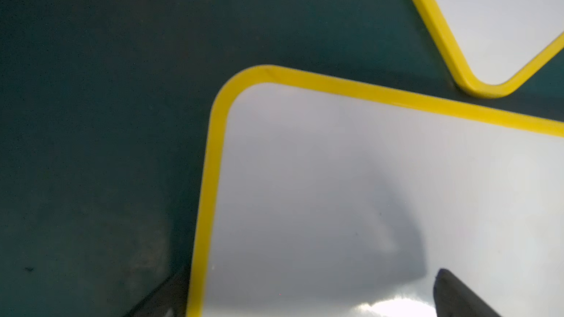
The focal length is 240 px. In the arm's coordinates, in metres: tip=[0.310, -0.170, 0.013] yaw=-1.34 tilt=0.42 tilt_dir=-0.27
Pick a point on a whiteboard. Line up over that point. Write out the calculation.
Whiteboard: pixel (365, 185)
Where the gripper would land: (311, 266)
Gap right in the image ≈ 0.021 m
Gap up in the image ≈ 0.030 m
Image right, in the arm's axes = (cos(yaw), sin(yaw)) = (cos(-1.34), sin(-1.34)) = (0.229, -0.973)
Image up, in the arm's axes = (-sin(yaw), cos(yaw)) = (0.973, 0.229)
Move = gap right * image right + gap up * image up = 0.021 * (0.229, -0.973) + 0.030 * (0.973, 0.229) = (0.034, -0.014) m
Goal = tip + move = (0.310, -0.170) + (0.034, -0.014) = (0.344, -0.184) m
Length of the move = sqrt(0.034^2 + (-0.014)^2) = 0.037 m
Lined up to begin with (within 0.02 m)? 0.037 >= 0.02, so no
